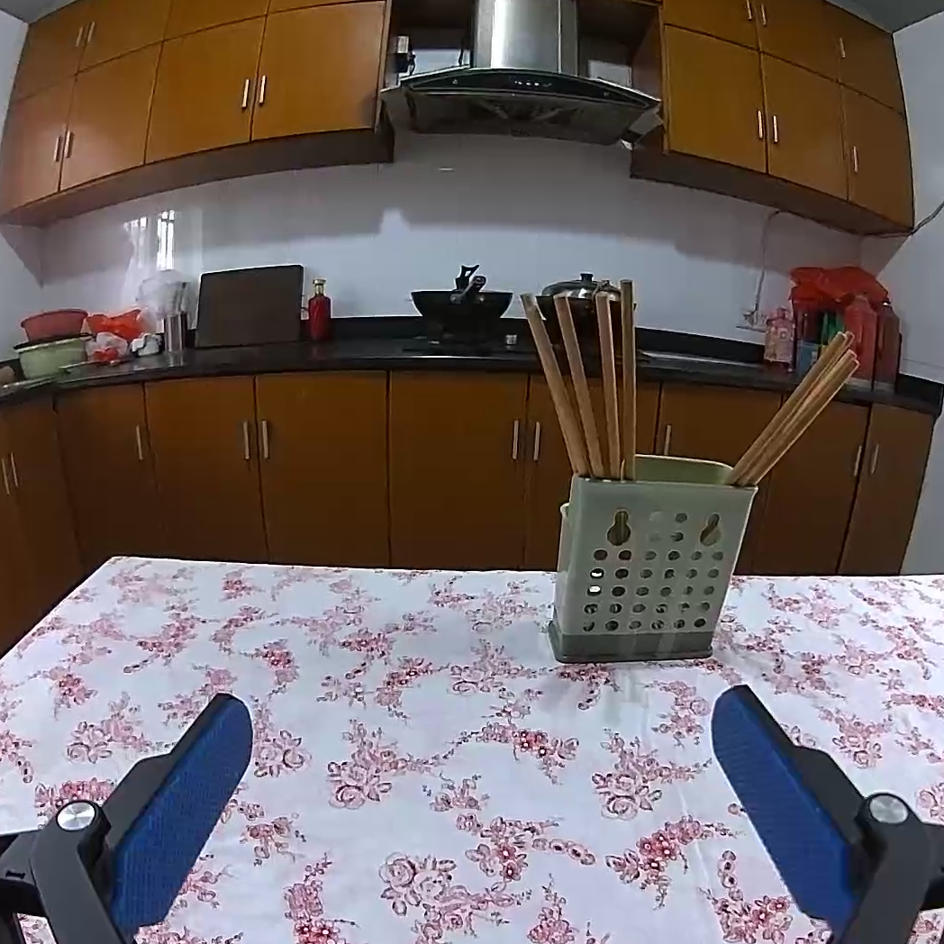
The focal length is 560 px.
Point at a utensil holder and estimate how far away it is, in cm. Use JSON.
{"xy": [652, 546], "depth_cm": 36.8}
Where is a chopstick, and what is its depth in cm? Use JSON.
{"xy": [552, 375], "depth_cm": 30.6}
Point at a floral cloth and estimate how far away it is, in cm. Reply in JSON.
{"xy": [482, 866], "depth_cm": 23.4}
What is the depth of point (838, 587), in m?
0.531
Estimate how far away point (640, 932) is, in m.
0.196
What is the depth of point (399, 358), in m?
1.415
